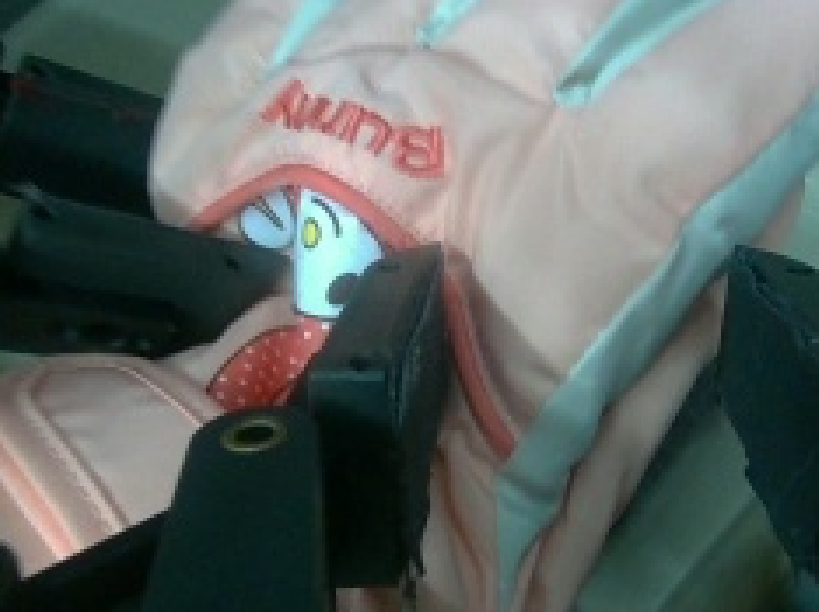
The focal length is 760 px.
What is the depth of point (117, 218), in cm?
9.4
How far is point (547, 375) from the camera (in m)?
0.089
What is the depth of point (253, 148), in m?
0.102
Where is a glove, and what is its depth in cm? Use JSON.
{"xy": [491, 78], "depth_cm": 10.0}
